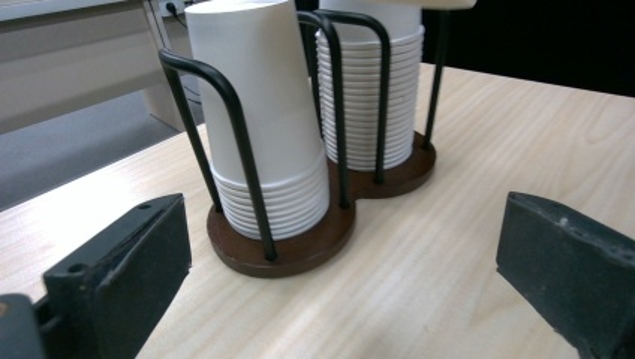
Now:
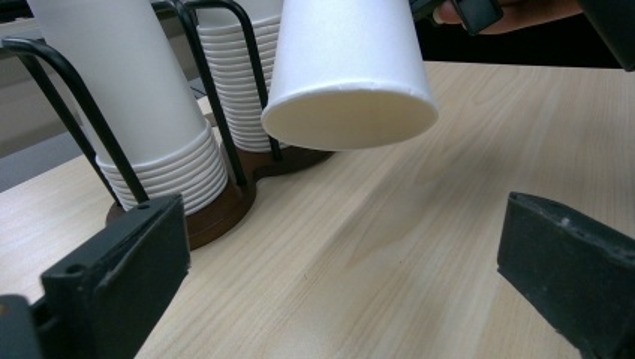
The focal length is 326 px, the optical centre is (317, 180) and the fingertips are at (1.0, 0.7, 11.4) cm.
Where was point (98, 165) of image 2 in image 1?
[211, 174]
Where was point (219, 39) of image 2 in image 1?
[355, 55]
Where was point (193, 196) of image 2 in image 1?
[302, 219]
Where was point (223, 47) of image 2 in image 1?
[358, 63]
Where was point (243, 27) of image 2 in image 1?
[381, 46]
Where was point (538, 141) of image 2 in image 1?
out of view
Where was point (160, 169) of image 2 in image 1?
[281, 191]
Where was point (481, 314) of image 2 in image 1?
out of view
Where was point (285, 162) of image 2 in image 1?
[386, 185]
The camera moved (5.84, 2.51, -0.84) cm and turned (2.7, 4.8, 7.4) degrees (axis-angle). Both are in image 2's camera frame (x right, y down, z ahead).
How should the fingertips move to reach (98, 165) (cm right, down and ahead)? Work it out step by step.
Same point in image 1: (211, 174)
Lens distortion: small
Corrected for the turn = (211, 174) rotated by (-2.7, -4.8, -7.4) degrees = (181, 205)
Parallax in x = 181 - 98 = 83 px
Pixels from centre = 181 - 317 = -136 px
Depth = (focal length · move right - pixels from centre · move ahead) / parallax = (326 · 5.84 - (-136) · (-0.84)) / 83 = (1903.84 - 114.24) / 83 = 1789.6 / 83 = 21.6 cm
Right of the camera ≈ -14.7 cm
Down from the camera ≈ -1.0 cm
Offset = (right, down, depth) - fingertips = (-14.7, -1.0, 21.6) - (1.0, 0.7, 11.4) = (-15.7, -1.7, 10.2) cm
Would closing now pinch that exact spot? no
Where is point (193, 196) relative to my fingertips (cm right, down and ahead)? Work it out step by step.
Same point in image 1: (302, 219)
Lens distortion: small
Corrected for the turn = (302, 219) rotated by (-2.7, -4.8, -7.4) degrees = (281, 238)
Parallax in x = 281 - 193 = 88 px
Pixels from centre = 281 - 317 = -36 px
Depth = (focal length · move right - pixels from centre · move ahead) / parallax = (326 · 5.84 - (-36) · (-0.84)) / 88 = (1903.84 - 30.24) / 88 = 1873.6 / 88 = 21.3 cm
Right of the camera = (x - centre x) · depth / focal length = (193 - 317) · 21.3 / 326 = -8.1 cm
Down from the camera = (y - centre y) · depth / focal length = (196 - 180) · 21.3 / 326 = 1.0 cm
Offset = (right, down, depth) - fingertips = (-8.1, 1.0, 21.3) - (1.0, 0.7, 11.4) = (-9.1, 0.3, 9.9) cm
Would closing now pinch that exact spot? no
